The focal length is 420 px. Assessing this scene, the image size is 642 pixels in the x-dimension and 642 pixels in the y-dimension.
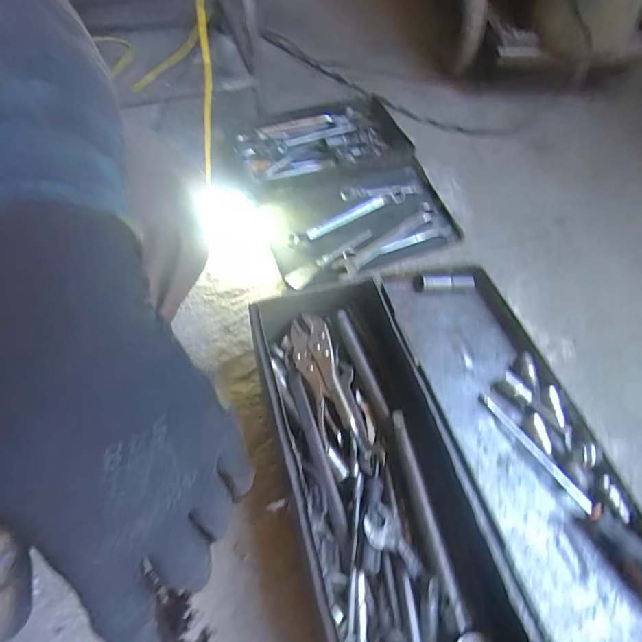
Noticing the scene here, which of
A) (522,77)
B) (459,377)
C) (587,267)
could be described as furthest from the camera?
(522,77)

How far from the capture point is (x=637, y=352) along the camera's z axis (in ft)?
2.11

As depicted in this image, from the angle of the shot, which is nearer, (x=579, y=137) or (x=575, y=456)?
(x=575, y=456)

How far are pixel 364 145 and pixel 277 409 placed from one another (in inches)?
24.85

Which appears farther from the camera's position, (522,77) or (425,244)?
(522,77)

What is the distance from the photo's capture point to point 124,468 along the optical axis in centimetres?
15.1

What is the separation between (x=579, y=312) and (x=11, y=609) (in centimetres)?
74.5

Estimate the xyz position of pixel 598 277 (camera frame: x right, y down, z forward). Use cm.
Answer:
(46.8, -7.3, 71.4)

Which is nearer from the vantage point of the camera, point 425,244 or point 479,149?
point 425,244

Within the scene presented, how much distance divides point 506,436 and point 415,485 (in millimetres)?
116

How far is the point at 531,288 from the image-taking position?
699 mm

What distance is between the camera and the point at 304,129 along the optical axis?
2.733 ft

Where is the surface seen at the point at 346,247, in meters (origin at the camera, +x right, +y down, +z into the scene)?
(0.044, -0.124, 0.718)

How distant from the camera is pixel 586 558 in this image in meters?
0.40

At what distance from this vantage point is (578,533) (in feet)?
1.35

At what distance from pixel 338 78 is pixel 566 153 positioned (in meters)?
0.55

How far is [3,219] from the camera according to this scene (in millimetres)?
222

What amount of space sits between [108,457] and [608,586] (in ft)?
1.50

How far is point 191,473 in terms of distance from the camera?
0.17m

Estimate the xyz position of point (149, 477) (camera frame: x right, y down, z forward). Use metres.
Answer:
(-0.064, 0.058, 0.157)

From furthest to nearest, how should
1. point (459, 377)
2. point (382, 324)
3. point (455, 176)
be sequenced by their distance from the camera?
point (455, 176) > point (382, 324) > point (459, 377)

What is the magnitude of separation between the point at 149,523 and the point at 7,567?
0.05 m

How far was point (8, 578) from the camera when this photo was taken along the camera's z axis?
0.16m
